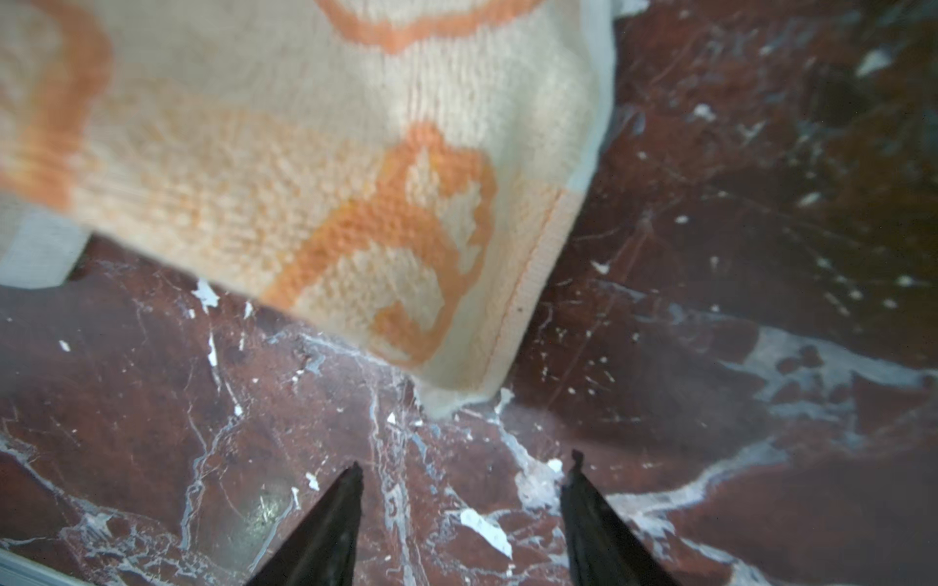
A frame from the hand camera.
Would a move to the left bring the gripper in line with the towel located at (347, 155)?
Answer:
yep
